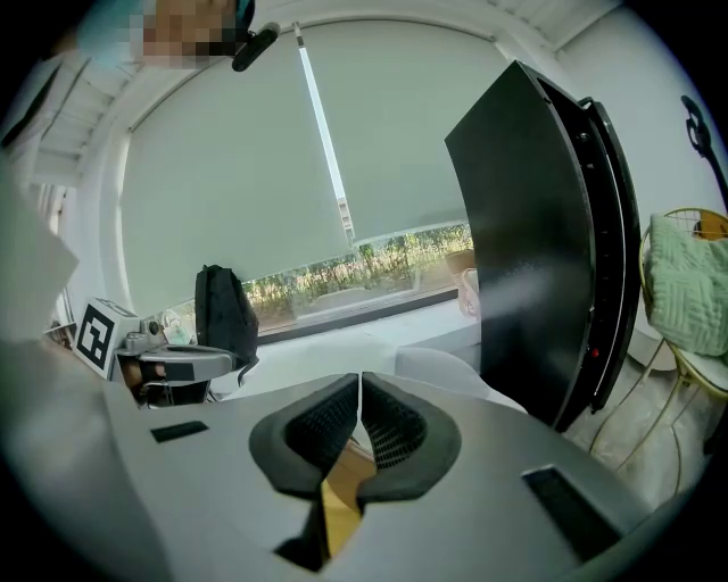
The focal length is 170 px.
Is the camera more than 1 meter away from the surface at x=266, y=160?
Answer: no
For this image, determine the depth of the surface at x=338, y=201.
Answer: around 0.703 meters
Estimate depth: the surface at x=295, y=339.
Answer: around 0.840 meters
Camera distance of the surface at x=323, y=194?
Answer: around 0.692 meters
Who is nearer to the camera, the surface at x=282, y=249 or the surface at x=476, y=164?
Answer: the surface at x=476, y=164
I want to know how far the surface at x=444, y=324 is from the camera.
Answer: around 0.632 meters
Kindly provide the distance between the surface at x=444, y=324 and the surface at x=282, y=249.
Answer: around 0.763 meters
